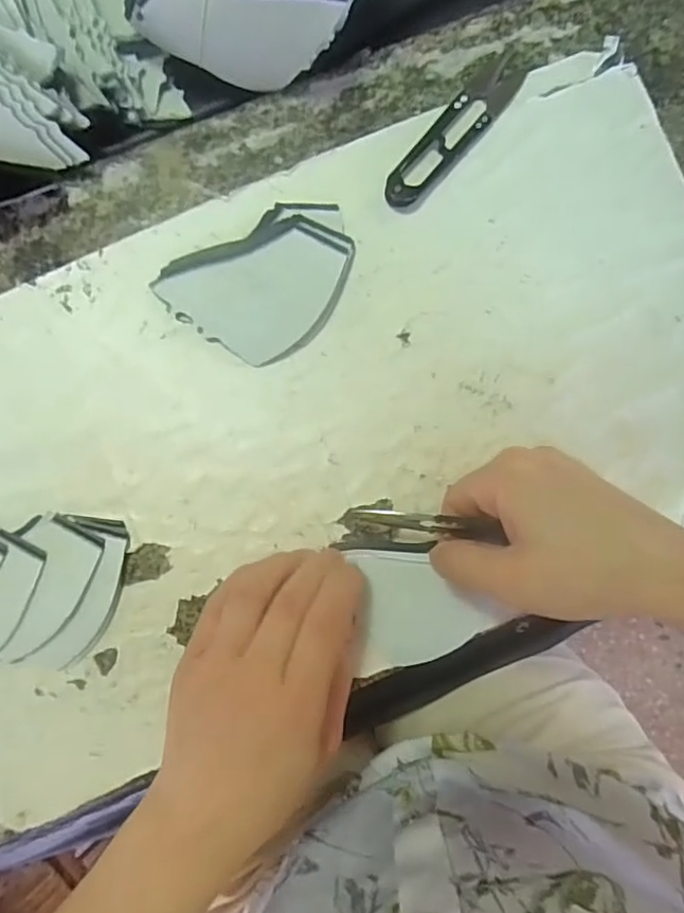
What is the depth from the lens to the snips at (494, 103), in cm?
31.8
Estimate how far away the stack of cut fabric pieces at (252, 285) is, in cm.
31.0
